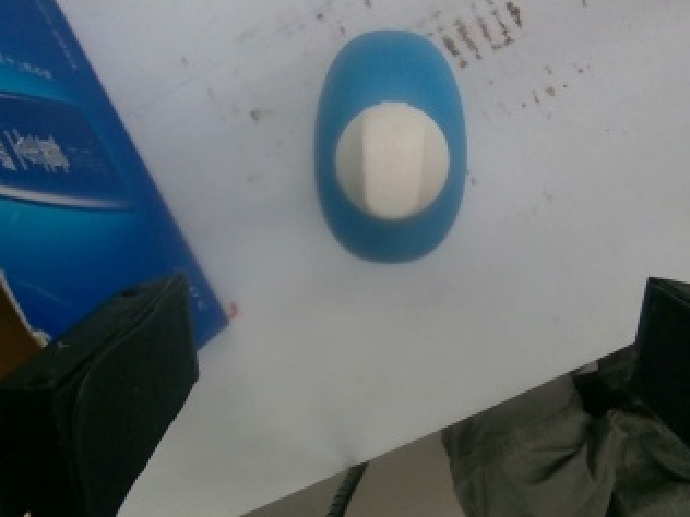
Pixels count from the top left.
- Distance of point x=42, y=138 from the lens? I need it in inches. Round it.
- Roughly 9 inches from the viewpoint.
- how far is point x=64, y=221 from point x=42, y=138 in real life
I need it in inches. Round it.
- Just about 2 inches.
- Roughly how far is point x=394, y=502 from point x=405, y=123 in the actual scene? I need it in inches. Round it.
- Around 41 inches, point to point.
